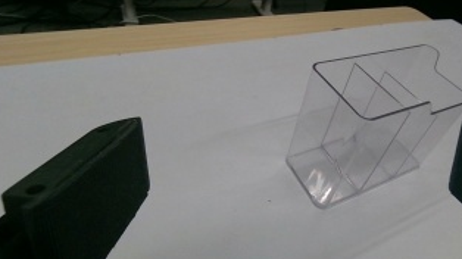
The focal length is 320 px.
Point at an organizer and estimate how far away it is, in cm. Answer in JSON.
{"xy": [374, 130], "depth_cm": 20.3}
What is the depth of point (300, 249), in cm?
23.3
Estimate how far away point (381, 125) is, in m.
0.20
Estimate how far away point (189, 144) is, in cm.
28.5
